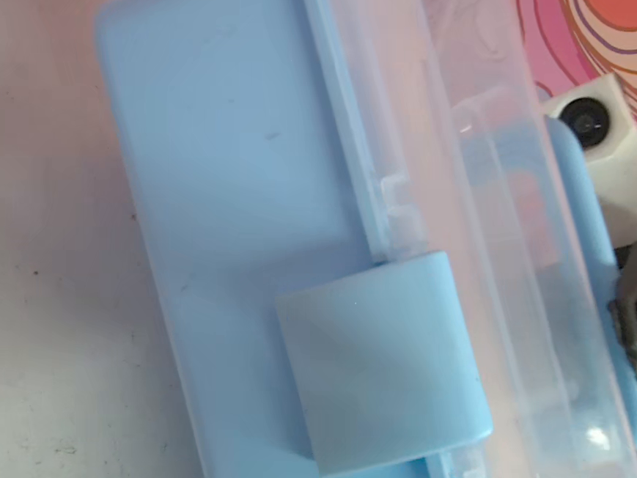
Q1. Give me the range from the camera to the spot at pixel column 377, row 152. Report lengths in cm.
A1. 12.4

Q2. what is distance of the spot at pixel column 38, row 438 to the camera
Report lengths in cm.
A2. 18.5

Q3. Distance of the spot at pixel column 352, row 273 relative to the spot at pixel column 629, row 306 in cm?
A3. 10.7

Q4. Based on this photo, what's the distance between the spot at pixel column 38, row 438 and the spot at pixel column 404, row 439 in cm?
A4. 14.9

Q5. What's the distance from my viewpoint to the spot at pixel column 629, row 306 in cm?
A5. 16.3

